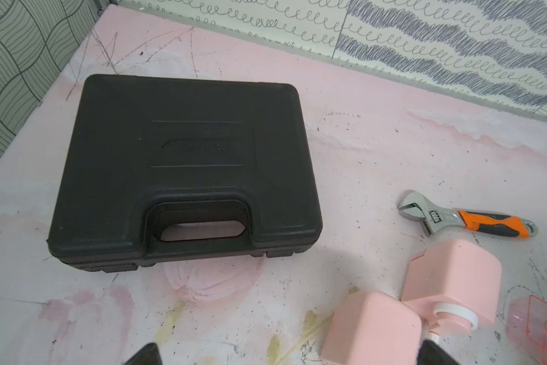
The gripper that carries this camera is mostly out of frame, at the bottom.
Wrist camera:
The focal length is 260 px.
> how far to strafe and how far to raise or lower to aim at the black case at (184,151)
4.0 in left and 0.8 in up.
> Estimate the distance from the camera to the black case at (184,151).
Approximately 10.0 in.
